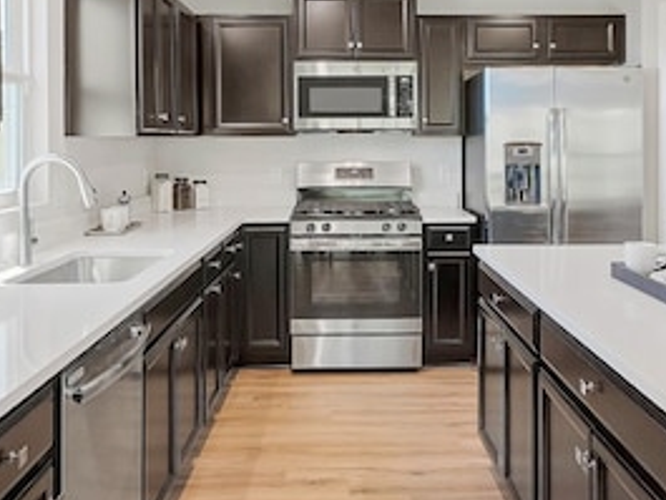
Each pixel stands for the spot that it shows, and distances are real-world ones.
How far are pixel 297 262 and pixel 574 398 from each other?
2.51 metres

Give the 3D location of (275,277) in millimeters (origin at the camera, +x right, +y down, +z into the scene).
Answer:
(-339, 137, 4162)

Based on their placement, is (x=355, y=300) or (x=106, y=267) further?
(x=355, y=300)

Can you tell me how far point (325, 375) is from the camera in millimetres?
4193

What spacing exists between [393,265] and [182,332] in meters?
1.65

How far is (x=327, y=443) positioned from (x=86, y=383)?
1732 mm

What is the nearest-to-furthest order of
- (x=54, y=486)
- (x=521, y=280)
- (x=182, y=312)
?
1. (x=54, y=486)
2. (x=521, y=280)
3. (x=182, y=312)

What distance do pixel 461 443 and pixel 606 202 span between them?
1.74 metres

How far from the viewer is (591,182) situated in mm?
3954

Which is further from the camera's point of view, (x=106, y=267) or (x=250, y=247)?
(x=250, y=247)

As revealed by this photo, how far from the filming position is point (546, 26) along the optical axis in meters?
4.32

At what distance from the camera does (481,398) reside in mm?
2989

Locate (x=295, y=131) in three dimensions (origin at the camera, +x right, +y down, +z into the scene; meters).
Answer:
(-0.24, -0.80, 4.41)

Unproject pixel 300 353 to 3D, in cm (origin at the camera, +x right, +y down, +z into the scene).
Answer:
(-18, 58, 419)

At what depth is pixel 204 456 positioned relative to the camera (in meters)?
3.18

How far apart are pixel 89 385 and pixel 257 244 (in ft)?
7.93

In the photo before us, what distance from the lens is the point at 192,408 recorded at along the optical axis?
2.97m

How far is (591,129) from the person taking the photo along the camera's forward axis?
12.8 ft

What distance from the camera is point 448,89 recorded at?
439 centimetres

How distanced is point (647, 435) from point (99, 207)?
3.02 meters

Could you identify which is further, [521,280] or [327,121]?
[327,121]

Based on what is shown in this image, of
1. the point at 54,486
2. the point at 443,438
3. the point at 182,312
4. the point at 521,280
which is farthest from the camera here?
the point at 443,438

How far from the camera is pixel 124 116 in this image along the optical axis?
3.18m
